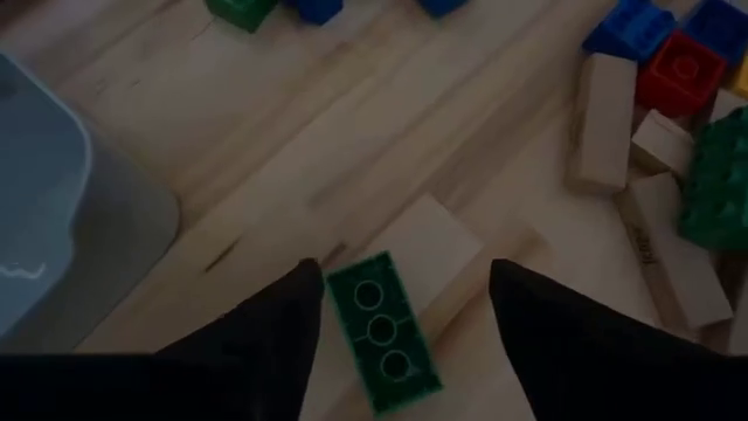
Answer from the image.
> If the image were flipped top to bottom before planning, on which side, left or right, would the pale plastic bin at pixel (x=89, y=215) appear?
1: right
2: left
2: left
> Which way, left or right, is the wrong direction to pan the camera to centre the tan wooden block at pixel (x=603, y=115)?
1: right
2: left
2: left
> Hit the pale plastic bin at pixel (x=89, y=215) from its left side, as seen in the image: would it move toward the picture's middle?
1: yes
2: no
1: yes
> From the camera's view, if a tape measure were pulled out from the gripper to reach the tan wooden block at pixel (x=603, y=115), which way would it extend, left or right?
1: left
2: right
2: right
